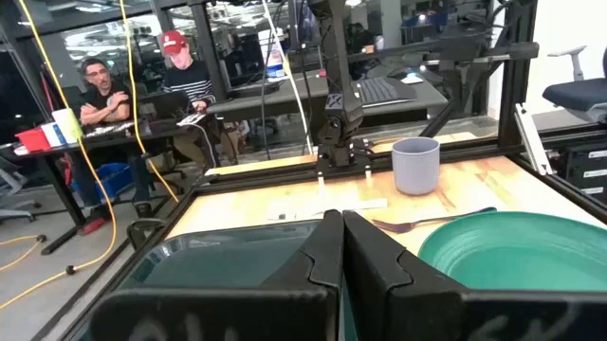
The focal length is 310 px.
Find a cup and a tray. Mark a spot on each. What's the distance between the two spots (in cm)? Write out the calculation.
Cup: pixel (415, 165), depth: about 55.9 cm
Tray: pixel (218, 256), depth: about 51.3 cm
Difference in the image plane: about 37.9 cm
Depth difference = 55.9 - 51.3 = 4.6 cm
Distance = sqrt(difference in the image plane^2 + depth difference^2) = sqrt(37.9^2 + 4.6^2) = 38.2 cm
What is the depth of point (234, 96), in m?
1.161
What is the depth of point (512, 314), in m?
0.035
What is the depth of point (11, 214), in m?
3.180
